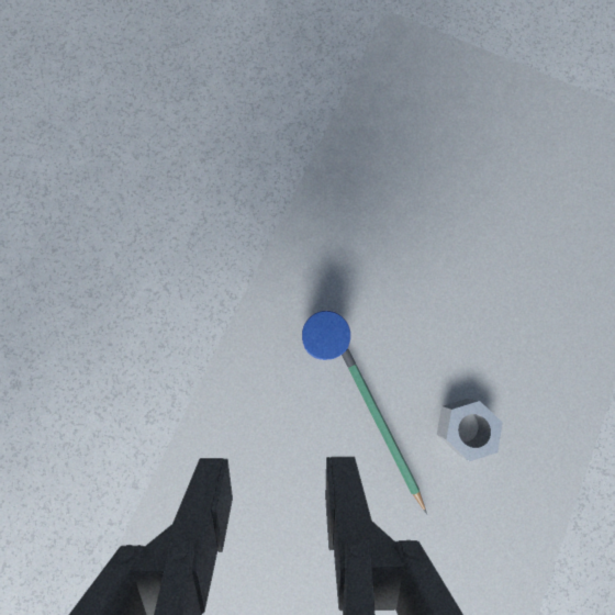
I want to know how far the surface at 188,48 is from the camera. Give it in centimeters. Answer in a sentence.
Answer:
I'd estimate 33.7 cm.
I want to know how far the cylinder at 326,335 is from the camera. Give it in centimeters. Answer in a sentence.
Answer:
I'd estimate 25.3 cm.
I want to know how far the pencil at 383,427 is from the camera. Give it in centimeters. Answer in a sentence.
Answer:
I'd estimate 28.2 cm.
I want to know how far the surface at 161,101 is from the camera. Give it in centimeters. Answer in a sentence.
Answer:
I'd estimate 33.0 cm.
I want to know how far the nut at 483,435 is from the camera. Give it in centimeters. Answer in a sentence.
Answer:
I'd estimate 27.9 cm.
I want to know how far the surface at 485,276 is from the camera. Give it in centimeters. Answer in a sentence.
Answer:
I'd estimate 30.7 cm.
If I'm looking through this camera, how far away is the surface at 382,376? Give it in centimeters. Tell me briefly.
Answer:
Depth: 29.5 cm.
What is the depth value of the surface at 90,435? Give it in centimeters. Answer in a sentence.
Answer:
That's 28.8 cm.
